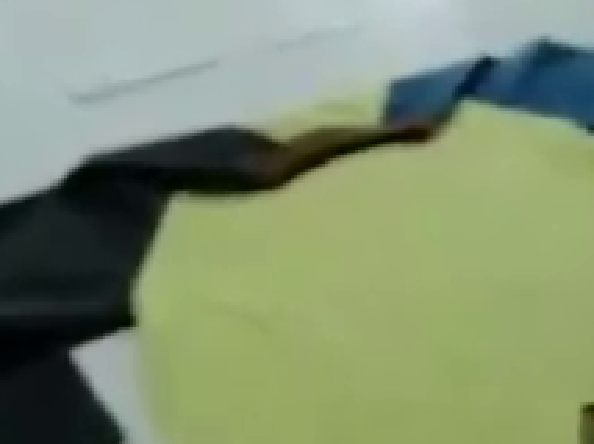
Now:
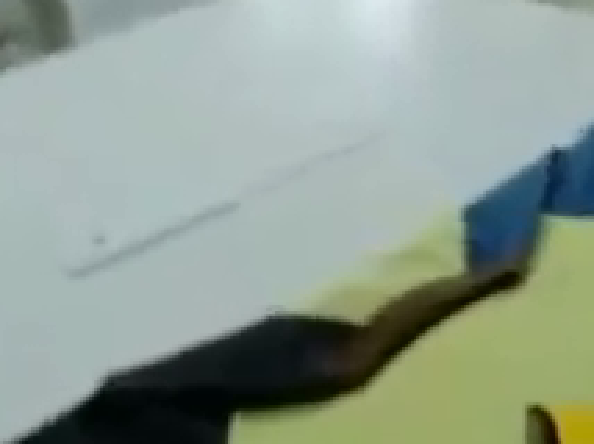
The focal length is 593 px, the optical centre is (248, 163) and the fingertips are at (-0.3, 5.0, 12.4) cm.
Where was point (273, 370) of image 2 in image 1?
[213, 162]
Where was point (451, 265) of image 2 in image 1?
[369, 116]
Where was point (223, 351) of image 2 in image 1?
[184, 145]
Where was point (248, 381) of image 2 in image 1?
[192, 165]
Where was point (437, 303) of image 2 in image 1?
[348, 140]
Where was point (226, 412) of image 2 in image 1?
[171, 189]
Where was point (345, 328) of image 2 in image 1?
[271, 144]
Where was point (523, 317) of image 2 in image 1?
[423, 165]
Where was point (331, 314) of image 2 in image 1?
[265, 132]
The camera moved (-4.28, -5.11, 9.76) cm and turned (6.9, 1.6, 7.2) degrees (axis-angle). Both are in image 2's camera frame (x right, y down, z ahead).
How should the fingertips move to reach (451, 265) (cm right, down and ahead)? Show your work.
Same point in image 1: (369, 116)
Lens distortion: too large to triangulate
Estimated depth ~ 33.2 cm
Right of the camera ~ 12.0 cm
Down from the camera ~ 6.0 cm
Offset = (right, down, depth) - fingertips = (12.0, 6.0, 33.2) - (-0.3, 5.0, 12.4) = (12.3, 1.0, 20.8) cm
Between the fingers? no
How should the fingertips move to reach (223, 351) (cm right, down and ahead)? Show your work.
Same point in image 1: (184, 145)
Lens distortion: small
Without the rotation = (184, 145) rotated by (-6.9, -1.6, -7.2) degrees = (170, 226)
Disparity in y = 226 - 351 = -125 px
Pixels from centre = 226 - 163 = 63 px
Depth = (focal length * move down - pixels from centre * move ahead) / disparity = (593 * (-5.11) - 63 * 9.76) / (-125) = (-3030.23 - 614.88) / (-125) = -3645.11 / (-125) = 29.2 cm
Right of the camera ~ -1.3 cm
Down from the camera ~ 9.6 cm
Offset = (right, down, depth) - fingertips = (-1.3, 9.6, 29.2) - (-0.3, 5.0, 12.4) = (-1.0, 4.6, 16.8) cm
Between the fingers? no
